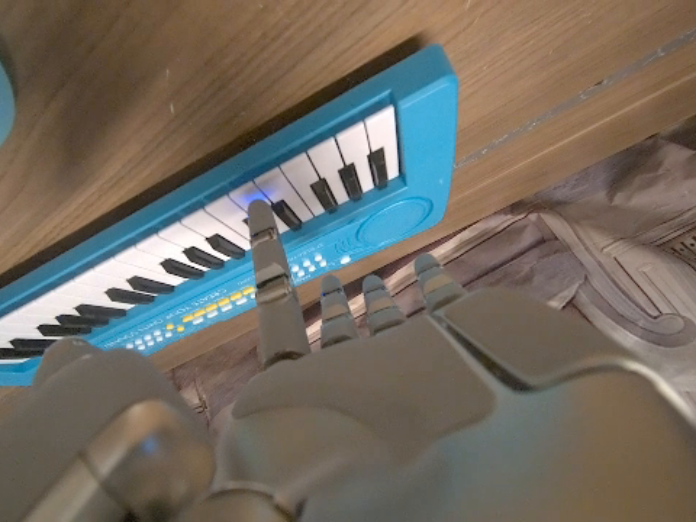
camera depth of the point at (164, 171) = 6.9 in.
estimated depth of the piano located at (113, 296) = 8.4 in.
